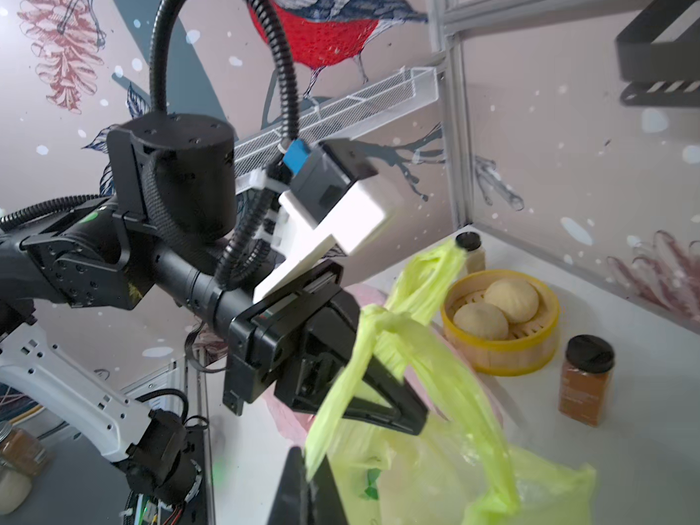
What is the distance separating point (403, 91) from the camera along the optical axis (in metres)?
0.66

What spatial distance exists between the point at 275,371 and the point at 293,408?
0.092 feet

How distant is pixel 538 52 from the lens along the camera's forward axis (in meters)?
0.61

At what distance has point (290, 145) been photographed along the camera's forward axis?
16.9 cm

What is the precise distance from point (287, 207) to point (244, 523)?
473 millimetres

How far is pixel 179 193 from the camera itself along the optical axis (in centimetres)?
18.4

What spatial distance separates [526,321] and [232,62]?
25.18 inches

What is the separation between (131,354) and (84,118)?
467 mm

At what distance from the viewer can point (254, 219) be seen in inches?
6.87

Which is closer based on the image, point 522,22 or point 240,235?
point 240,235

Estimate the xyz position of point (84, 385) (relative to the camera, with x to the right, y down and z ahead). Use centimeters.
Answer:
(-33.5, 14.4, 37.3)

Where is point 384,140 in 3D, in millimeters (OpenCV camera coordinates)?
(70, -253, 768)

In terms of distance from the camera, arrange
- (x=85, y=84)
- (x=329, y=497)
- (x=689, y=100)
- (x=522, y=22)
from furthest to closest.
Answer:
(x=522, y=22) → (x=85, y=84) → (x=689, y=100) → (x=329, y=497)

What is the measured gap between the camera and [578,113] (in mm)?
601

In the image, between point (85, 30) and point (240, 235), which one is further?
point (85, 30)

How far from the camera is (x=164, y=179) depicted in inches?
7.02

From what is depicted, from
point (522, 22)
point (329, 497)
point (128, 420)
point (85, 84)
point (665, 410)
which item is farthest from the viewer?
point (522, 22)

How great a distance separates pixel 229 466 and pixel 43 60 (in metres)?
0.67

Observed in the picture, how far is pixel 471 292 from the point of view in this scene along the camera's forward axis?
0.63 meters

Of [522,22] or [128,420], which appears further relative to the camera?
[522,22]

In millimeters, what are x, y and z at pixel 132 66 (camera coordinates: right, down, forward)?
(-364, -306, 519)

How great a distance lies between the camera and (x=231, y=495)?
0.47 meters

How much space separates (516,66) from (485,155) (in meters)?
0.18
